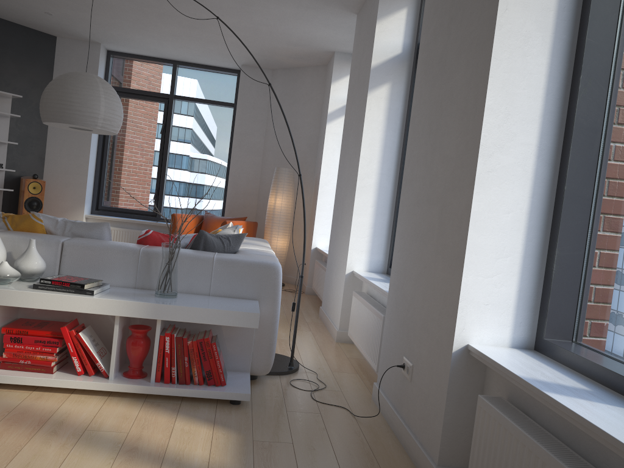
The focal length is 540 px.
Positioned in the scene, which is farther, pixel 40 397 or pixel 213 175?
pixel 213 175

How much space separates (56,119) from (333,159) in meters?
3.46

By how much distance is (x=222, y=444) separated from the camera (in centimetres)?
234

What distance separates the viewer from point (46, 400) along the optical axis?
102 inches

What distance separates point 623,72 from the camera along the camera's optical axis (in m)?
2.02

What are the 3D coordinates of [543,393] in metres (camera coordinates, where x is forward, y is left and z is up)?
(1.60, -0.69, -0.47)

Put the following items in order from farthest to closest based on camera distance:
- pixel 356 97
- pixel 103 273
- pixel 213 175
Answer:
pixel 213 175
pixel 356 97
pixel 103 273

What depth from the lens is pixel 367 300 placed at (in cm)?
384

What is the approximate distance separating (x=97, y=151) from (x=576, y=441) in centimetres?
769

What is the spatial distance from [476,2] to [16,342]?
269 centimetres

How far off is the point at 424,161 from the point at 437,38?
64 centimetres

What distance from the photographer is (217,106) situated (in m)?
8.22

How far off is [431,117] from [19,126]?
21.1 ft

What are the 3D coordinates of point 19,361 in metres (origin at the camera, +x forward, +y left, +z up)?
(2.70, 1.47, -0.64)

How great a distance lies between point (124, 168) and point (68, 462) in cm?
662

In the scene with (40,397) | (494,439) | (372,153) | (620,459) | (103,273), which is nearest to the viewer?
(620,459)

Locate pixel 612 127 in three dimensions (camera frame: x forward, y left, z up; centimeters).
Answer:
(205, -114, 41)

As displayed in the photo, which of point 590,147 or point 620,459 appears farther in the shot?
point 590,147

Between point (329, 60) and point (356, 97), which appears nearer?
point (356, 97)

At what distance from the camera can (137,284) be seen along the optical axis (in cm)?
303

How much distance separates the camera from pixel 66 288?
2687mm

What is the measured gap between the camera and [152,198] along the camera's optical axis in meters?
8.19

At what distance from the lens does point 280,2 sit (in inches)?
205
